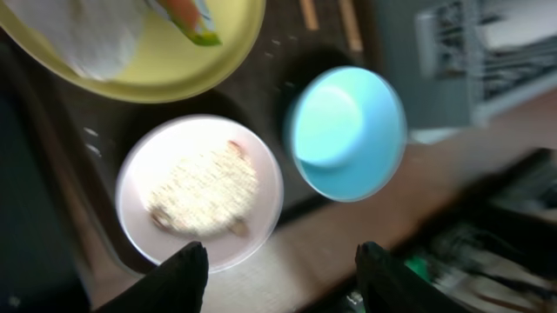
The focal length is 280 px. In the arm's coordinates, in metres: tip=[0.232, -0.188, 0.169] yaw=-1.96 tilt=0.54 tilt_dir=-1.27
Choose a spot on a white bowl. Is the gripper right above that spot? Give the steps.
White bowl: at (200, 189)
Spot straight below the gripper: (200, 174)
Offset right in the picture ≈ 0.000 m
Offset up in the picture ≈ -0.013 m
Picture right, in the arm's axes = (cos(yaw), sin(yaw)) = (cos(-1.96), sin(-1.96)) = (-0.379, -0.925)
Picture up, in the arm's axes = (-sin(yaw), cos(yaw)) = (0.925, -0.379)
Move = offset right × picture right + offset up × picture up = 0.000 × (-0.379, -0.925) + (-0.013) × (0.925, -0.379) = (-0.012, 0.005) m
Goal = tip + move = (0.232, -0.188) + (-0.012, 0.005) = (0.220, -0.183) m
Length of the move = √((-0.012)² + 0.005²) = 0.013 m
Lined up (within 0.02 m)? 0.013 < 0.02, so yes
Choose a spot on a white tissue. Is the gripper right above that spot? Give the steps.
White tissue: at (83, 35)
Spot straight below the gripper: (200, 174)
Offset right in the picture ≈ -0.079 m
Offset up in the picture ≈ 0.107 m
Picture right, in the arm's axes = (cos(yaw), sin(yaw)) = (cos(-1.96), sin(-1.96)) = (-0.379, -0.925)
Picture up, in the arm's axes = (-sin(yaw), cos(yaw)) = (0.925, -0.379)
Move = offset right × picture right + offset up × picture up = -0.079 × (-0.379, -0.925) + 0.107 × (0.925, -0.379) = (0.129, 0.033) m
Goal = tip + move = (0.232, -0.188) + (0.129, 0.033) = (0.361, -0.155) m
Length of the move = √(0.129² + 0.033²) = 0.133 m
Lined up (within 0.02 m)? 0.133 ≥ 0.02, so no
